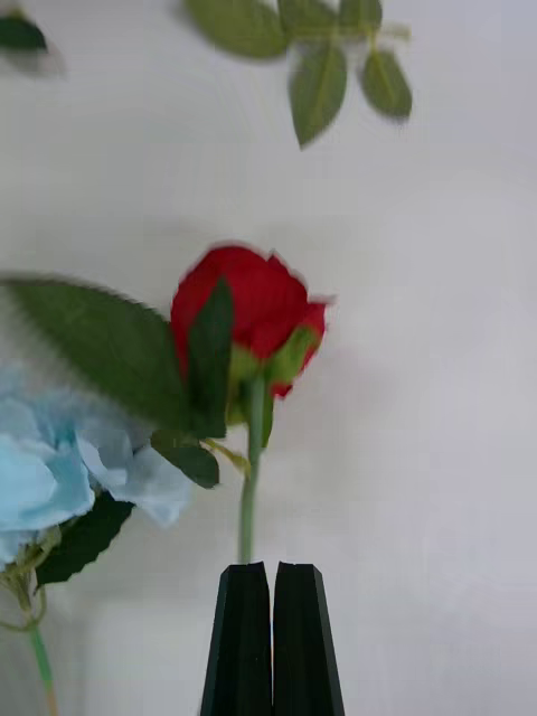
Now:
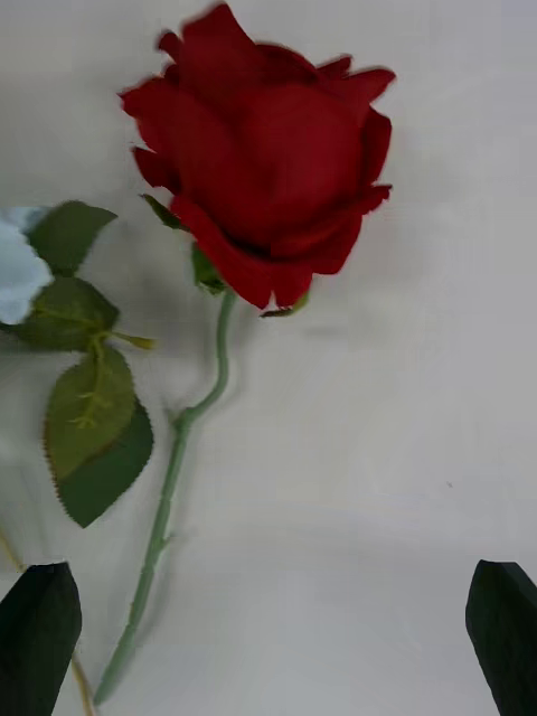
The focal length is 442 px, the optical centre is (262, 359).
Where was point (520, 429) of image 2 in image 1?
[505, 638]
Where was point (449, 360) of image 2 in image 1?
[449, 571]
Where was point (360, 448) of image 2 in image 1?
[375, 640]
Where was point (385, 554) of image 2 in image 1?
out of view
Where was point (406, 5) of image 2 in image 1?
[429, 317]
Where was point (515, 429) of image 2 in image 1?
[501, 637]
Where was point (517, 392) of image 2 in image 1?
[502, 604]
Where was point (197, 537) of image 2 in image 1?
out of view
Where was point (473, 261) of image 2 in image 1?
[469, 495]
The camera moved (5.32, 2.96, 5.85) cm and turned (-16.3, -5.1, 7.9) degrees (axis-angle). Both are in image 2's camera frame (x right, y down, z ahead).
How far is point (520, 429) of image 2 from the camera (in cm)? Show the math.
Match in image 1: (505, 638)
Lens distortion: small
With the camera's turn undone = (505, 638) rotated by (16.3, 5.1, -7.9) degrees = (553, 461)
Parallax in x = 553 - 520 = 33 px
Pixels from centre = 553 - 262 = 291 px
Depth = (focal length × move right - pixels from centre × move ahead) / parallax = (442 × 5.32 - 291 × 5.85) / 33 = (2351.44 - 1702.35) / 33 = 649.09 / 33 = 19.7 cm
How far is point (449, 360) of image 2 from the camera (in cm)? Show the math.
Match in image 1: (449, 571)
Lens distortion: small
With the camera's turn undone = (449, 571) rotated by (16.3, 5.1, -7.9) degrees = (498, 409)
Parallax in x = 498 - 449 = 49 px
Pixels from centre = 498 - 262 = 236 px
Depth = (focal length × move right - pixels from centre × move ahead) / parallax = (442 × 5.32 - 236 × 5.85) / 49 = (2351.44 - 1380.6) / 49 = 970.84 / 49 = 19.8 cm
